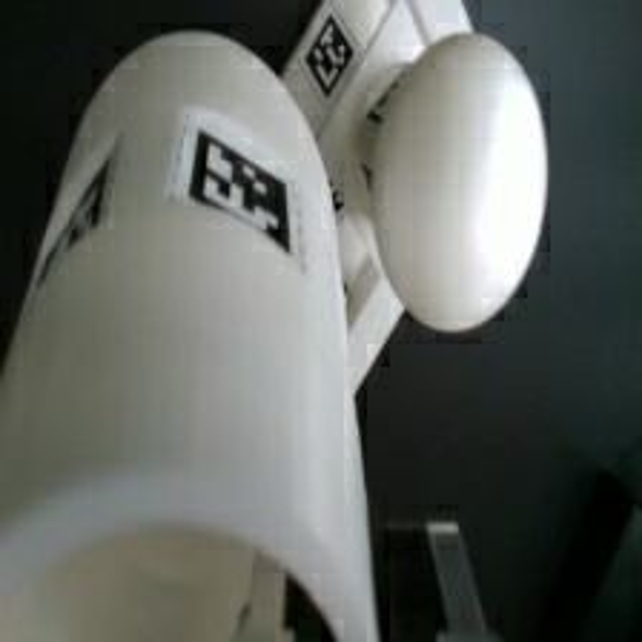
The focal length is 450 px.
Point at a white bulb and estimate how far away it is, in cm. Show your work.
Pixel: (460, 159)
Edges: (376, 183), (545, 183)
Apparent span = 545 − 376 = 169 px
True span ≈ 5.4 cm
Depth = focal length × true span ÷ apparent span = 450 × 5.4 ÷ 169 = 14.4 cm
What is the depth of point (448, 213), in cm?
14.4
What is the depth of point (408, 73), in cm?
15.6
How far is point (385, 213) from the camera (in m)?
0.158
